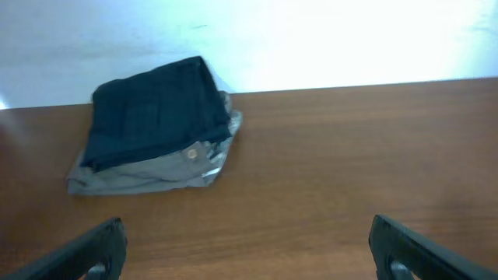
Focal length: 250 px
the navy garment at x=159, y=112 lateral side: left
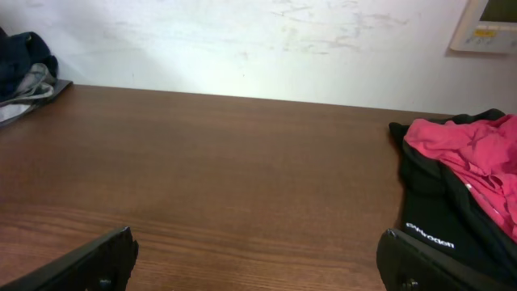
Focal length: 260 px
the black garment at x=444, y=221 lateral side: right
